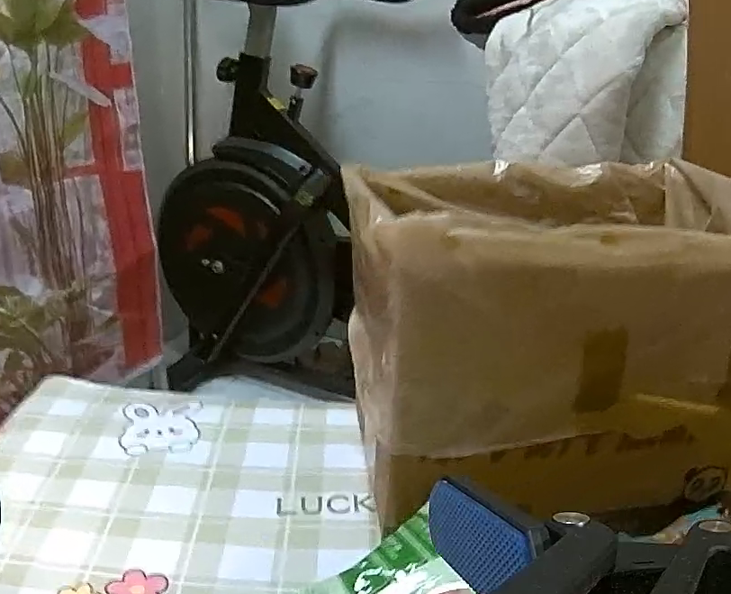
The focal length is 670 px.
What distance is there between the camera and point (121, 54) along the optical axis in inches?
41.05

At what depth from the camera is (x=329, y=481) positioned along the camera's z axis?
51.1 cm

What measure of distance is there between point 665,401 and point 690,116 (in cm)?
43.2

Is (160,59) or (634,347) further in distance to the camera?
(160,59)

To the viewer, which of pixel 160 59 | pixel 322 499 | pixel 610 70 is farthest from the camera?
pixel 160 59

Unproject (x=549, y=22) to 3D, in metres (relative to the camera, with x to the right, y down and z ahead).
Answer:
(0.285, -0.395, 0.906)

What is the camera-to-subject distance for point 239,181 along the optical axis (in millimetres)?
1350

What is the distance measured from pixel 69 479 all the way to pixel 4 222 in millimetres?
576

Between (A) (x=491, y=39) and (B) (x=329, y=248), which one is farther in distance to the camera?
(B) (x=329, y=248)

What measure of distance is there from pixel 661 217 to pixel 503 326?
0.936ft

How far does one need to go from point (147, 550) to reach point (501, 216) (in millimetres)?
371

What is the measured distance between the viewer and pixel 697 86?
2.163 feet

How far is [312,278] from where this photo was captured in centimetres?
138.2

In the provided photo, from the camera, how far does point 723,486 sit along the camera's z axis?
0.43 meters

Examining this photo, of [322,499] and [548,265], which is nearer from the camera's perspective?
[548,265]

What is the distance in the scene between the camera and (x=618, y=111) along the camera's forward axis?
2.728 feet

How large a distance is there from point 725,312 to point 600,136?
21.07 inches

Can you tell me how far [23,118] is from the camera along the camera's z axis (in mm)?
894

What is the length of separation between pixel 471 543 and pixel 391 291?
0.24 metres

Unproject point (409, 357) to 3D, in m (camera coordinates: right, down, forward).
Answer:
(0.024, 0.032, 0.359)

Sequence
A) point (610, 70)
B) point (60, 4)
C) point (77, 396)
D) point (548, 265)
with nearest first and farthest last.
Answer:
point (548, 265) → point (77, 396) → point (610, 70) → point (60, 4)

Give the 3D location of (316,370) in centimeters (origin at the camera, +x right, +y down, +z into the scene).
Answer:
(-11.2, 17.0, 154.9)

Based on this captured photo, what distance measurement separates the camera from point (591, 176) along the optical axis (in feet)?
1.76
